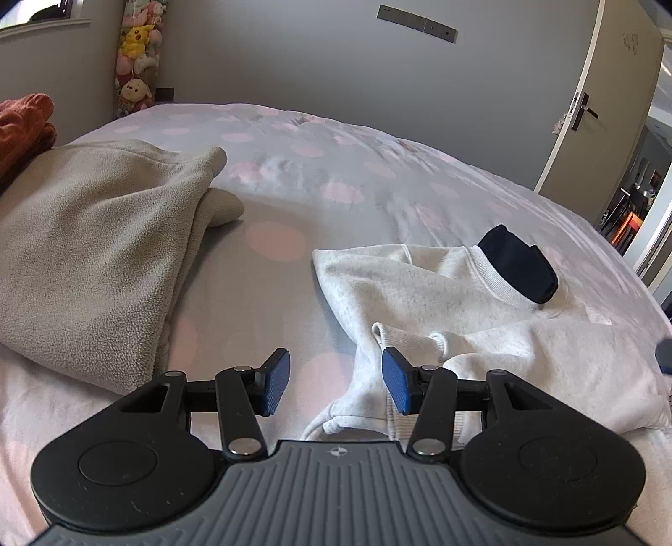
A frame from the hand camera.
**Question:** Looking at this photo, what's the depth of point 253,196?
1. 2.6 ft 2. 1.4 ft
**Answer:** 2. 1.4 ft

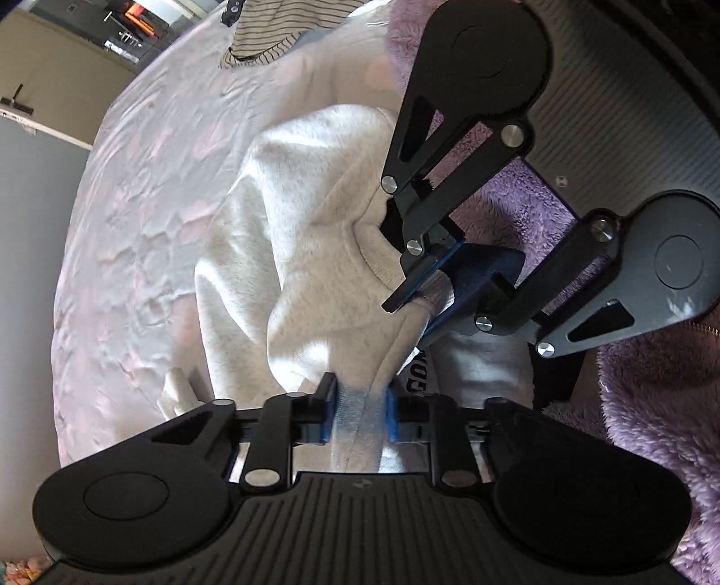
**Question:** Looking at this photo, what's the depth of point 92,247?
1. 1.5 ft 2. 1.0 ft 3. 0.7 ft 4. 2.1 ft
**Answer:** 4. 2.1 ft

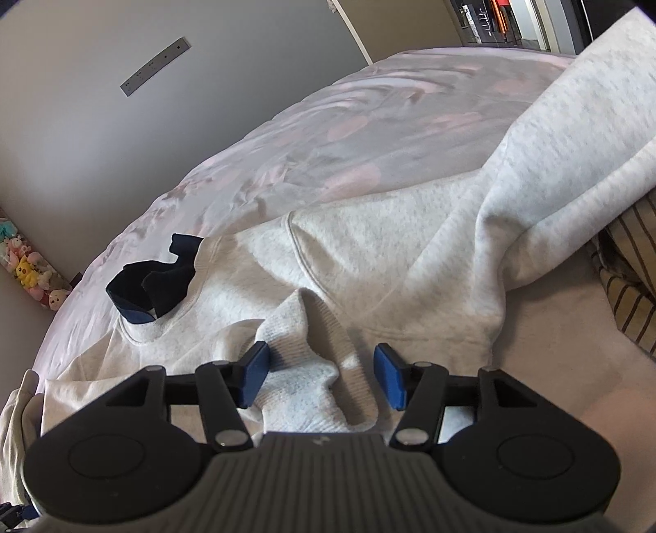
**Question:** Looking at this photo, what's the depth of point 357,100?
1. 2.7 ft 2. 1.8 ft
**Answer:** 2. 1.8 ft

